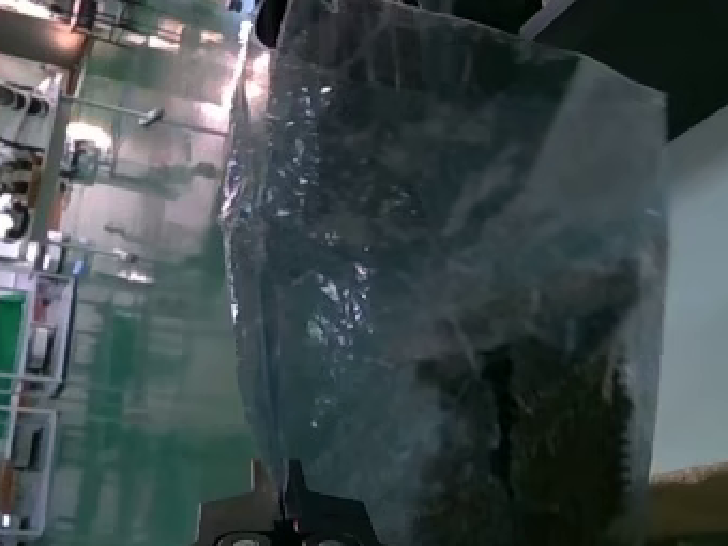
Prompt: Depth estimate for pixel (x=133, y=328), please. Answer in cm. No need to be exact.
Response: 509 cm.

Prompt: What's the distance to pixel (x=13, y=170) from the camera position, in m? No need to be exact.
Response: 4.76 m.

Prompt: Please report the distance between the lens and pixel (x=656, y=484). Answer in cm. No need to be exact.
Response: 34 cm.

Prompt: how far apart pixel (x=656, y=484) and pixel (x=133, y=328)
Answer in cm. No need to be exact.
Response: 500 cm.

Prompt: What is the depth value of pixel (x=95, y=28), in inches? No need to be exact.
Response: 288 in.

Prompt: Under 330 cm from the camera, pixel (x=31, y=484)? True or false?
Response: False.

